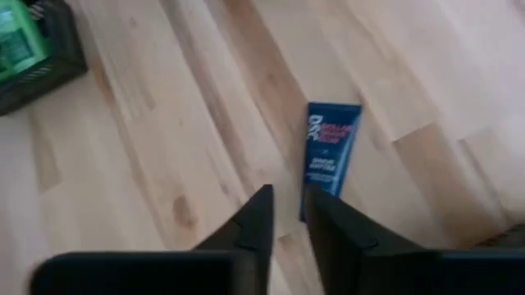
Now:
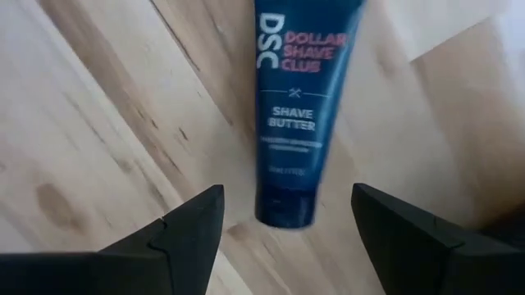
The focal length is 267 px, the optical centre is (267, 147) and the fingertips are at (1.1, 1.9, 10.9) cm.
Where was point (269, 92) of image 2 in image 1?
[312, 151]
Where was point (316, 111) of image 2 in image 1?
[336, 160]
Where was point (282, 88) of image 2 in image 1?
[318, 149]
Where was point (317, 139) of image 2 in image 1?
[336, 175]
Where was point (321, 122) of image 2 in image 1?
[339, 166]
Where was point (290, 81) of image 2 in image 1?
[323, 146]
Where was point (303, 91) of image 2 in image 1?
[329, 151]
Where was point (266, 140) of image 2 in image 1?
[308, 174]
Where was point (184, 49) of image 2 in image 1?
[270, 131]
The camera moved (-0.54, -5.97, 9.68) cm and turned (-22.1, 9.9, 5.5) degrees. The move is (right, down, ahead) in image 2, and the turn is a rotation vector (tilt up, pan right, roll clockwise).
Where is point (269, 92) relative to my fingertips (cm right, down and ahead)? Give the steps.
Match in image 1: (312, 151)
Lens distortion: small
Corrected for the turn = (312, 151) rotated by (22.1, -9.9, -5.5) degrees = (261, 41)
Parallax in y = 41 - 92 = -51 px
Pixels from centre = 41 - 147 = -106 px
Depth = (focal length * move down - pixels from centre * move ahead) / parallax = (267 * (-5.97) - (-106) * 9.68) / (-51) = (-1593.99 - (-1026.08)) / (-51) = -567.91 / (-51) = 11.1 cm
Right of the camera = (x - centre x) * depth / focal length = (269 - 267) * 11.1 / 267 = 0.1 cm
Down from the camera = (y - centre y) * depth / focal length = (92 - 147) * 11.1 / 267 = -2.3 cm
From the fingertips = (right, down, depth) - fingertips = (0.1, -2.3, 11.1) - (1.1, 1.9, 10.9) = (-1.0, -4.2, 0.2) cm
Between the fingers? no
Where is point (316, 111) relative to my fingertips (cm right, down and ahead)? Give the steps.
Match in image 1: (336, 160)
Lens distortion: small
Corrected for the turn = (336, 160) rotated by (22.1, -9.9, -5.5) degrees = (286, 50)
Parallax in y = 50 - 111 = -61 px
Pixels from centre = 50 - 147 = -97 px
Depth = (focal length * move down - pixels from centre * move ahead) / parallax = (267 * (-5.97) - (-97) * 9.68) / (-61) = (-1593.99 - (-938.96)) / (-61) = -655.03 / (-61) = 10.7 cm
Right of the camera = (x - centre x) * depth / focal length = (316 - 267) * 10.7 / 267 = 2.0 cm
Down from the camera = (y - centre y) * depth / focal length = (111 - 147) * 10.7 / 267 = -1.4 cm
From the fingertips = (right, down, depth) - fingertips = (2.0, -1.4, 10.7) - (1.1, 1.9, 10.9) = (0.9, -3.3, -0.2) cm
Between the fingers? no
